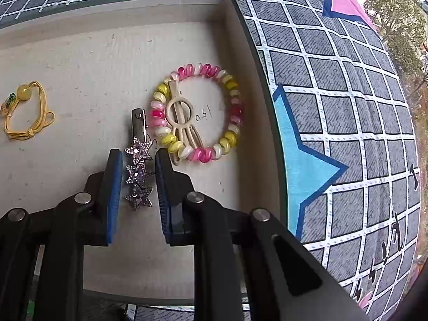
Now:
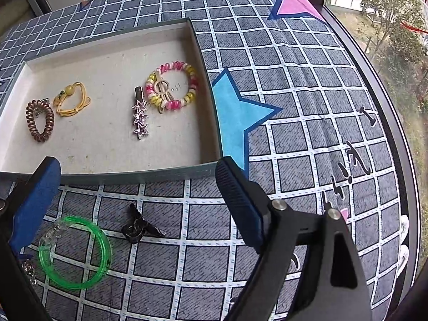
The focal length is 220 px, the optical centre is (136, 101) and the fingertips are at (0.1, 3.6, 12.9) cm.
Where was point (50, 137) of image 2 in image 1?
out of view
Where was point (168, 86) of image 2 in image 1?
[192, 111]
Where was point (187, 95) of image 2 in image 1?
[226, 136]
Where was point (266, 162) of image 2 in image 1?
[318, 252]
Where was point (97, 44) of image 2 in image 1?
[76, 15]
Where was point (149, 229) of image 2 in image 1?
out of view
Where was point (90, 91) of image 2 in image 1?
[55, 99]
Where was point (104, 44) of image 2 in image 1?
[86, 15]
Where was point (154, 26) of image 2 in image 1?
out of view
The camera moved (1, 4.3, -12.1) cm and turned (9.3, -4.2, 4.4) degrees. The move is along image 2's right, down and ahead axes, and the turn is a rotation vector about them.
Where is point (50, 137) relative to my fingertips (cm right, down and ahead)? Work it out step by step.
Match in image 1: out of view, so can't triangulate
Estimated depth ≈ 26.6 cm
Right of the camera ≈ -11.2 cm
Down from the camera ≈ 4.7 cm
From the fingertips = (right, down, depth) - fingertips = (-11.2, 4.7, 26.6) - (0.1, 3.6, 12.9) = (-11.3, 1.1, 13.7) cm
Between the fingers? no
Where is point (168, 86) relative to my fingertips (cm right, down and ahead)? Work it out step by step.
Match in image 1: (192, 111)
Lens distortion: small
Corrected for the turn = (192, 111) rotated by (-9.3, 4.2, -4.4) degrees = (213, 143)
Disparity in y = 143 - 86 = 57 px
Pixels from centre = 143 - 101 = 42 px
Depth = (focal length × move down - pixels from centre × move ahead) / disparity = (220 × 4.3 - 42 × (-12.1)) / 57 = (946 - (-508.2)) / 57 = 1454.2 / 57 = 25.5 cm
Right of the camera = (x - centre x) × depth / focal length = (168 - 136) × 25.5 / 220 = 3.7 cm
Down from the camera = (y - centre y) × depth / focal length = (86 - 101) × 25.5 / 220 = -1.7 cm
From the fingertips = (right, down, depth) - fingertips = (3.7, -1.7, 25.5) - (0.1, 3.6, 12.9) = (3.6, -5.3, 12.6) cm
Between the fingers? no
